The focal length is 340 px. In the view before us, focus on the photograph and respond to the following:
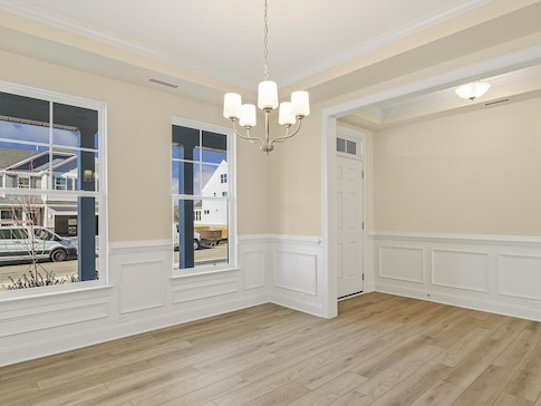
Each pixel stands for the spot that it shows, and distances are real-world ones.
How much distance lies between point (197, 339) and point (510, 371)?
115 inches

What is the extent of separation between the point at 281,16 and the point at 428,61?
152cm

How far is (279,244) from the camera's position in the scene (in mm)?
5070

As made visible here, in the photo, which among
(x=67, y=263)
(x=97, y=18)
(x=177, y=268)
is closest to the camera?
(x=97, y=18)

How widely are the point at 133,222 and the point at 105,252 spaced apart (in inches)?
17.0

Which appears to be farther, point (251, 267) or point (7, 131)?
point (251, 267)

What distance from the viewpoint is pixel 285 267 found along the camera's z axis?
498 cm

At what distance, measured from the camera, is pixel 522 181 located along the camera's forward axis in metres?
4.46

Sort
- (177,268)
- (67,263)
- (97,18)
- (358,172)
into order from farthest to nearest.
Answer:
(358,172)
(177,268)
(67,263)
(97,18)

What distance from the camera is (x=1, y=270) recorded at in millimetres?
3105

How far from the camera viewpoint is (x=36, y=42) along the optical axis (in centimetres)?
298

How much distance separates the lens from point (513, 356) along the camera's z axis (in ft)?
10.5

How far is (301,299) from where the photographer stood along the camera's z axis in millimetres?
4715

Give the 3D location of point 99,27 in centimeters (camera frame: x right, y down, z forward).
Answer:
(-153, -157, 310)

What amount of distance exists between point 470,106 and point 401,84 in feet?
5.46

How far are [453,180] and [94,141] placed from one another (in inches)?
190

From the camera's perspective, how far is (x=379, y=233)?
19.3 feet

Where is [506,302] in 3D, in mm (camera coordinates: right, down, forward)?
(3113, 1321, 4497)

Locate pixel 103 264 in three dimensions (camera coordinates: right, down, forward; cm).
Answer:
(-182, 68, 367)

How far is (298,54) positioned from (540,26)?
6.73 ft

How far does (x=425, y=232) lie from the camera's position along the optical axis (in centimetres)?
535

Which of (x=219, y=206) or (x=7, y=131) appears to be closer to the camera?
(x=7, y=131)

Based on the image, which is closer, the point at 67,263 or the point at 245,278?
the point at 67,263
